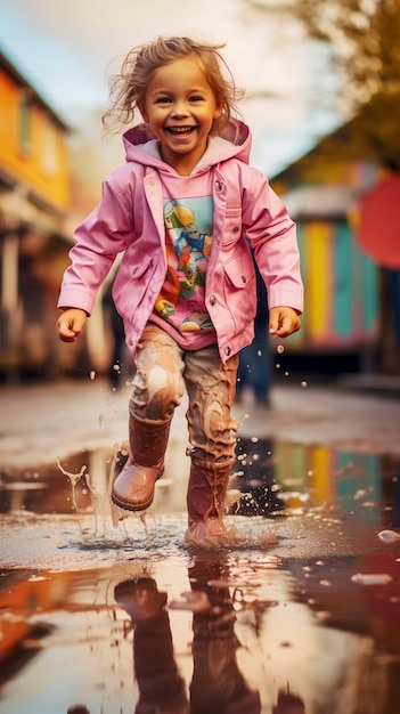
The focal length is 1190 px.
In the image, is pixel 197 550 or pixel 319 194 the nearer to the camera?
pixel 197 550

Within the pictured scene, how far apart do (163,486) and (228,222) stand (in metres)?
2.36

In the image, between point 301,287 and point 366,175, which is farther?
point 366,175

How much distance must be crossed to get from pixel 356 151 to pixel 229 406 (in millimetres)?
17160

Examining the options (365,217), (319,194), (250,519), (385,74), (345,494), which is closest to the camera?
(250,519)

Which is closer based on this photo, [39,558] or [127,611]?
[127,611]

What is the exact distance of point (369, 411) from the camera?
13.1 metres

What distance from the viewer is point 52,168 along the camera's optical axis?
113ft

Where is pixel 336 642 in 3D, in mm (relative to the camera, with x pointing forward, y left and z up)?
(2635, -303, -633)

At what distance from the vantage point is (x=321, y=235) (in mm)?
28797

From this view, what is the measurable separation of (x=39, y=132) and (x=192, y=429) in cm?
2904

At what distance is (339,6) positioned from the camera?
20375 millimetres

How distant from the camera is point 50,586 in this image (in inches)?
134

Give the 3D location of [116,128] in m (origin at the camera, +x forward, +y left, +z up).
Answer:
(4.22, 0.30, 0.81)

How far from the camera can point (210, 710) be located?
223cm

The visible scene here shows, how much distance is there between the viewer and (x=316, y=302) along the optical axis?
94.4ft

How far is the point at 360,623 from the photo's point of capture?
9.30 ft

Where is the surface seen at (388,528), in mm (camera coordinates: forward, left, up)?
(4555, -721, -658)

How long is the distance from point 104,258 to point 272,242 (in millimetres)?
600

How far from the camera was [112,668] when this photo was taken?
2480mm

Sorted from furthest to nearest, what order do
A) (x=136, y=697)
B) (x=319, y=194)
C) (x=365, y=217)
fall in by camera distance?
(x=319, y=194)
(x=365, y=217)
(x=136, y=697)

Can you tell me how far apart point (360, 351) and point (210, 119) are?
2255 cm

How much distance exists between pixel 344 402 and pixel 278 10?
858 centimetres
